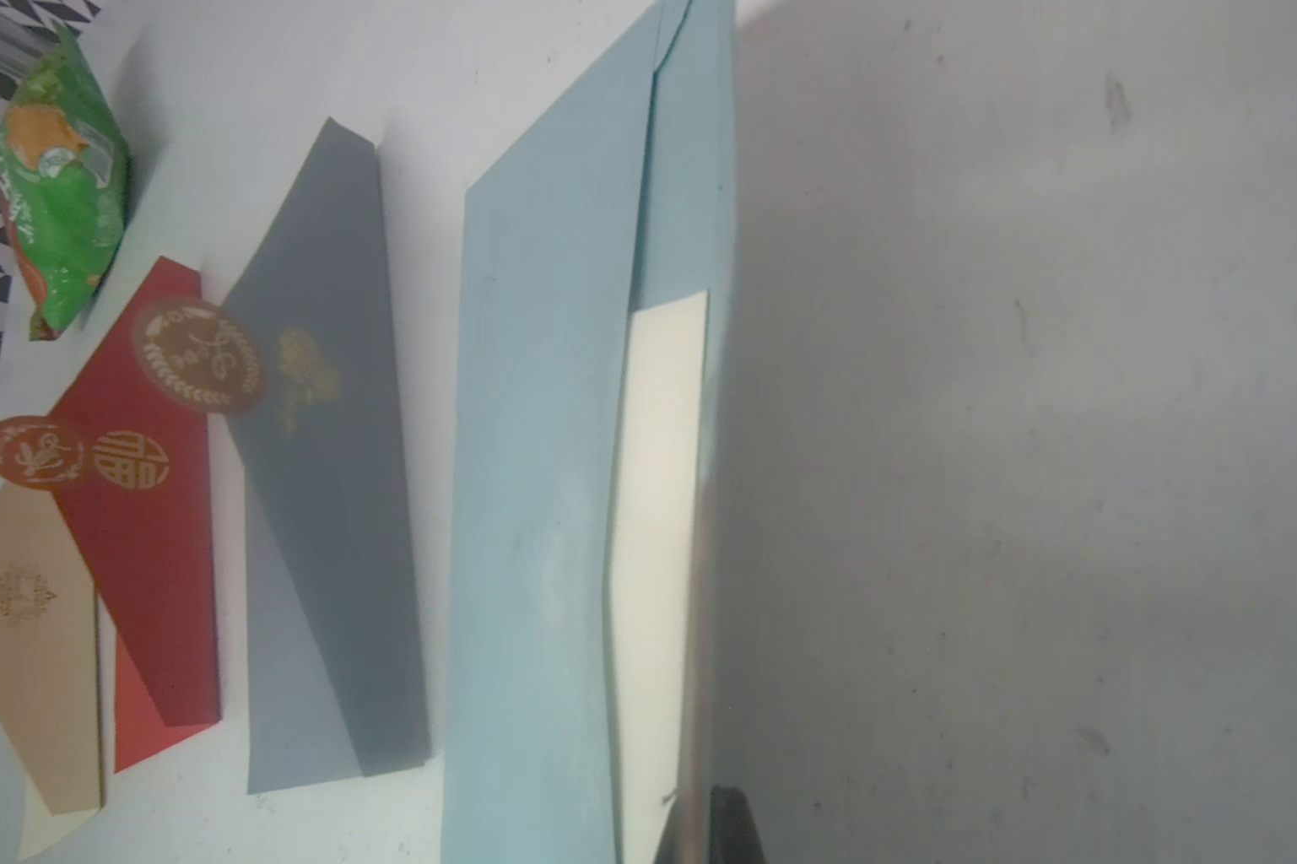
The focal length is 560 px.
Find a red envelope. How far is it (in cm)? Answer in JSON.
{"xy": [137, 509], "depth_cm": 24.1}
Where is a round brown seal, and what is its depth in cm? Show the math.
Position in the image: (192, 343)
Edges: (169, 396), (228, 315)
Size in the image = √((228 - 169)² + (396 - 315)²) = 100 px
Physical size ≈ 2.6 cm
Depth = focal length × physical size / size in the image = 560 × 2.6 / 100 = 14.6 cm
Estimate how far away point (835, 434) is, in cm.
11.9
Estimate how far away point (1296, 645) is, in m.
0.083
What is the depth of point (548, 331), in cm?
15.6
